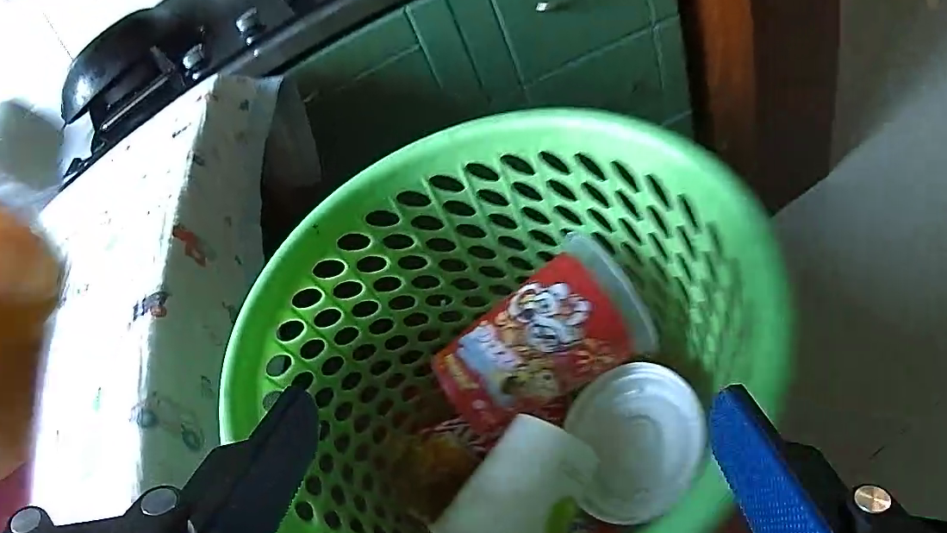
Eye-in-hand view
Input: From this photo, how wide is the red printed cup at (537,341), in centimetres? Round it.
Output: 7 cm.
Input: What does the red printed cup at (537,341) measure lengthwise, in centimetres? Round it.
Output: 13 cm.
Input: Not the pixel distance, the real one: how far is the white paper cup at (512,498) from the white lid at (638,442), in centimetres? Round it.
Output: 8 cm.
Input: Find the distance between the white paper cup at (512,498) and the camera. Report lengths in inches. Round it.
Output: 10 in.
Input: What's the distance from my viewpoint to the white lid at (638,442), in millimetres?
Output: 278 mm.
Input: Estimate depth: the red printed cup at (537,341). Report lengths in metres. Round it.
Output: 0.29 m.
